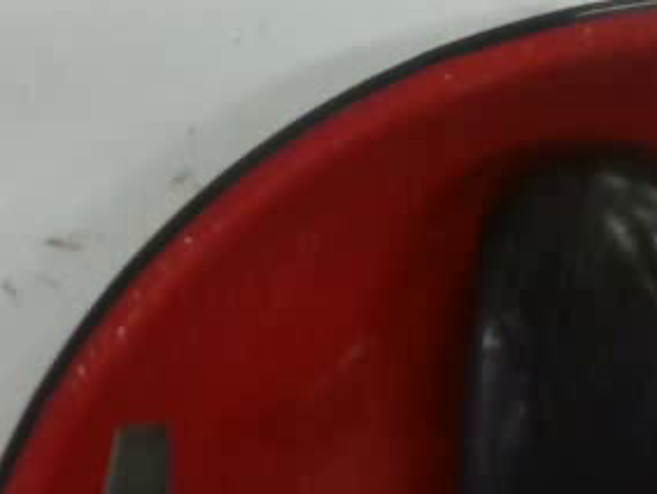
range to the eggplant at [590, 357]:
8.9 inches
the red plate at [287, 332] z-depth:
10.1 inches
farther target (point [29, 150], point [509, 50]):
point [29, 150]
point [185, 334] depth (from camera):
9.9 inches
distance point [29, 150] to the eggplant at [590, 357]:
4.7 inches
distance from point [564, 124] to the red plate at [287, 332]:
2.4 inches
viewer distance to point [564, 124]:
9.5 inches
